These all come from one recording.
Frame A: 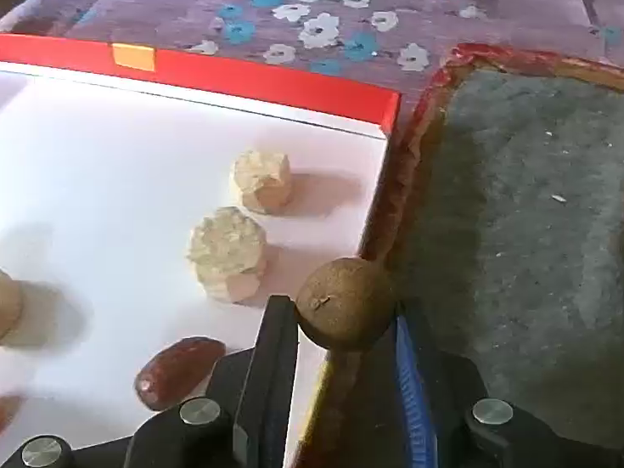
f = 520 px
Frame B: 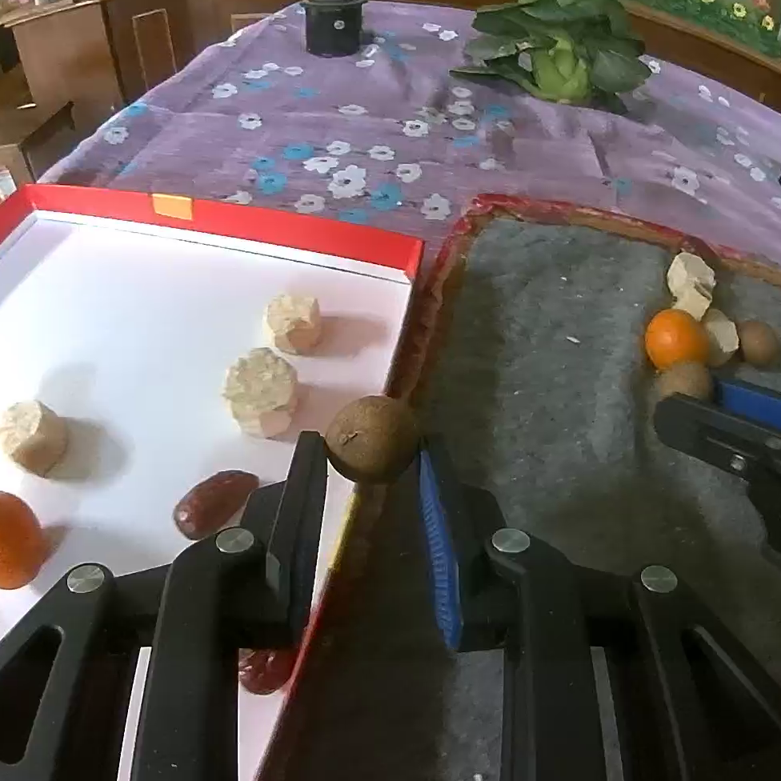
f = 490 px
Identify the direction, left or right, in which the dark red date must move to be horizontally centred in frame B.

Right

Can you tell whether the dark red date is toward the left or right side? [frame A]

Left

